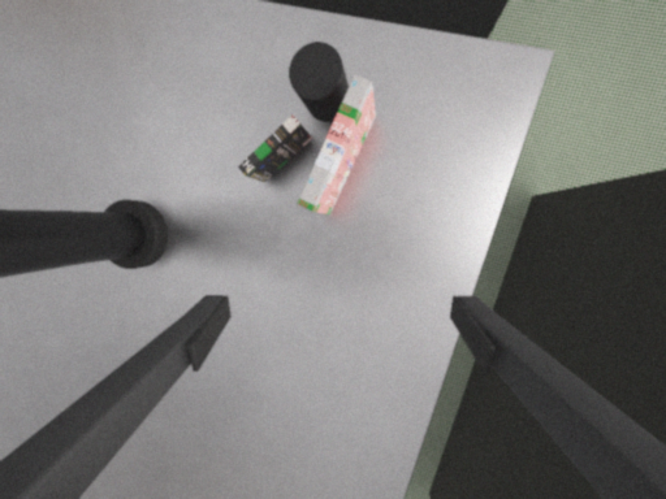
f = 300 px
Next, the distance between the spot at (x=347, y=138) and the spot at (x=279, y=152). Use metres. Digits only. 0.091
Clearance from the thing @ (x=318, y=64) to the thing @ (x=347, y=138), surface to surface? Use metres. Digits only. 0.017
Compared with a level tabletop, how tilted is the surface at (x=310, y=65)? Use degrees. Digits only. 0
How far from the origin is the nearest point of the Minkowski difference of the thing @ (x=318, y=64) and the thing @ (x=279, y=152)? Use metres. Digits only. 0.016
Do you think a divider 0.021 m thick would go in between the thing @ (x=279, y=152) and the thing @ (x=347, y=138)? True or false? true
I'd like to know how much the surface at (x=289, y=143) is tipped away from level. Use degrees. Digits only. 89
